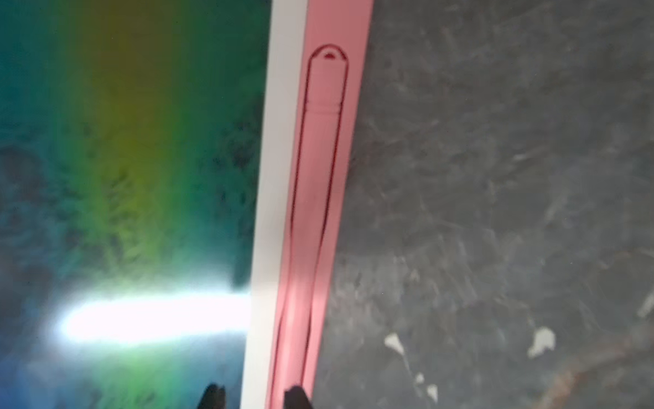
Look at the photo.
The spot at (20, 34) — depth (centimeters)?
8.2 cm
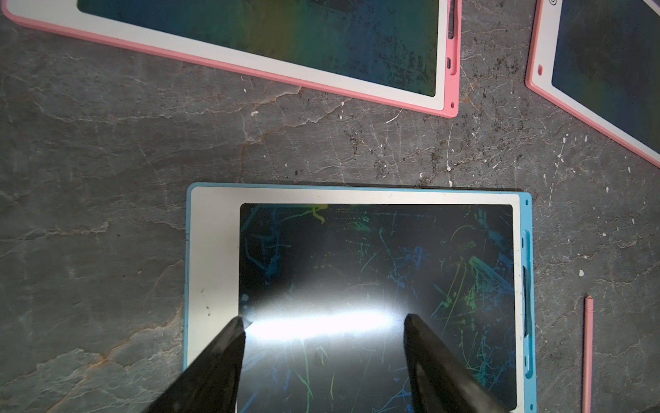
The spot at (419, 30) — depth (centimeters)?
19.3 cm
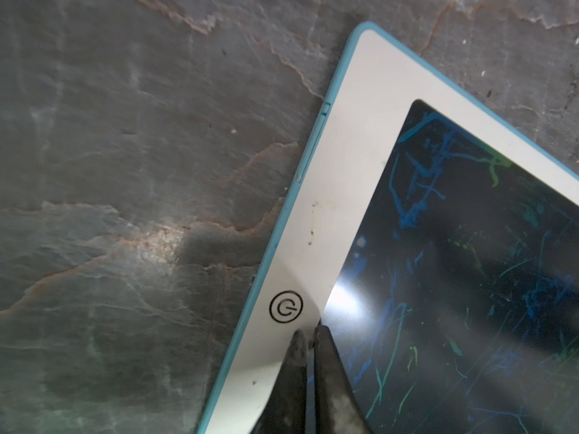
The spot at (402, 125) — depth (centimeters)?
8.4 cm
